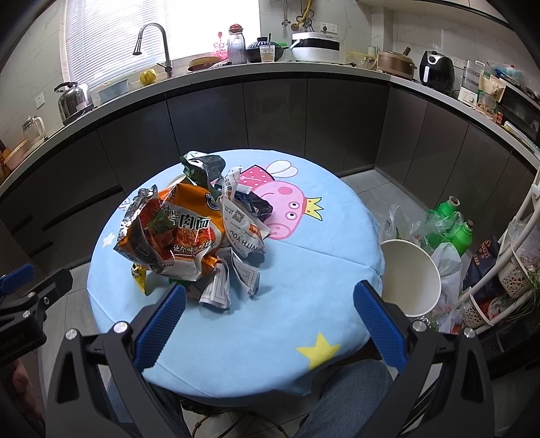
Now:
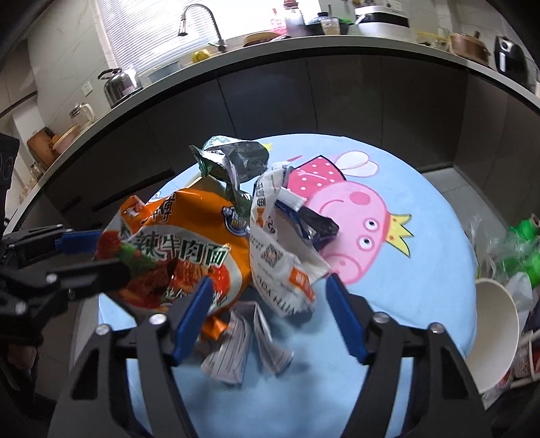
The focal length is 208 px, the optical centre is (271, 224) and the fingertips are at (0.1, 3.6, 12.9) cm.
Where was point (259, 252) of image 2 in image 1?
[231, 215]
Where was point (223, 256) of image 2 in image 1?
[207, 222]
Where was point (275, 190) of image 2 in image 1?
[236, 182]
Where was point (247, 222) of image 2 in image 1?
[221, 201]
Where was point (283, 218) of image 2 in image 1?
[239, 200]
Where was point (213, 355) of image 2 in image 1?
[209, 286]
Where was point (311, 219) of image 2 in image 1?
[254, 203]
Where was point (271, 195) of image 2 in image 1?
[234, 185]
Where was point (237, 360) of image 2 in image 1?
[226, 285]
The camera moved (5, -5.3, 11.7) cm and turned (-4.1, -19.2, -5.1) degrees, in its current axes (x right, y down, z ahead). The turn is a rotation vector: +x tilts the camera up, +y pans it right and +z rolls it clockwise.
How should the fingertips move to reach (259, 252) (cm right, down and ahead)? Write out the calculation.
Same point in image 1: (231, 215)
Lens distortion: small
Corrected for the turn = (231, 215) rotated by (4.1, 19.2, 5.1) degrees = (303, 200)
Disparity in y = 200 - 252 = -52 px
Pixels from centre = 200 - 224 = -24 px
Depth = (focal length × move down - pixels from centre × move ahead) / disparity = (208 × (-5.3) - (-24) × 11.7) / (-52) = (-1102.4 - (-280.8)) / (-52) = -821.6 / (-52) = 15.8 cm
Right of the camera = (x - centre x) × depth / focal length = (259 - 271) × 15.8 / 208 = -0.9 cm
Down from the camera = (y - centre y) × depth / focal length = (252 - 224) × 15.8 / 208 = 2.1 cm
Offset = (right, down, depth) - fingertips = (-0.9, 2.1, 15.8) - (0.1, 3.6, 12.9) = (-1.0, -1.5, 2.9) cm
Would closing now pinch that exact spot? no
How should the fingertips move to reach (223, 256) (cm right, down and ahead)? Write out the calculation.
Same point in image 1: (207, 222)
Lens distortion: small
Corrected for the turn = (207, 222) rotated by (4.1, 19.2, 5.1) degrees = (280, 205)
Disparity in x = 280 - 223 = 57 px
Pixels from centre = 280 - 271 = 9 px
Depth = (focal length × move right - pixels from centre × move ahead) / disparity = (208 × 5 - 9 × 11.7) / 57 = (1040 - 105.3) / 57 = 934.7 / 57 = 16.4 cm
Right of the camera = (x - centre x) × depth / focal length = (223 - 271) × 16.4 / 208 = -3.8 cm
Down from the camera = (y - centre y) × depth / focal length = (256 - 224) × 16.4 / 208 = 2.5 cm
Offset = (right, down, depth) - fingertips = (-3.8, 2.5, 16.4) - (0.1, 3.6, 12.9) = (-3.9, -1.1, 3.5) cm
Would closing now pinch that exact spot? no
